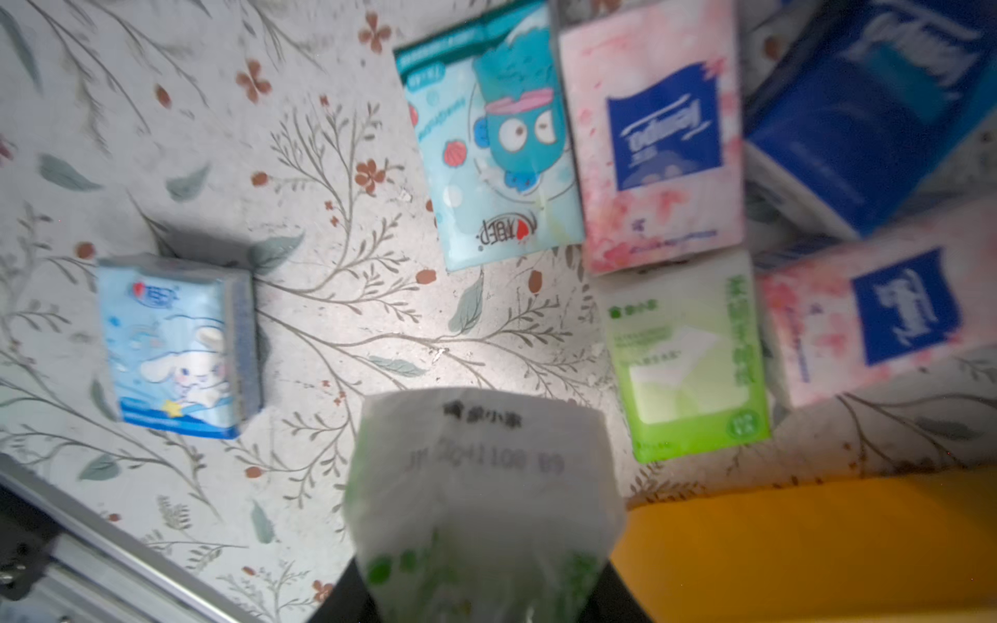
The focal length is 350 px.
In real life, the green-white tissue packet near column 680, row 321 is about 7 cm long.
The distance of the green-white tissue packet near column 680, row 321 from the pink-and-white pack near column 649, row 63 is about 8 cm.
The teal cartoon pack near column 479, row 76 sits 11 cm from the camera.
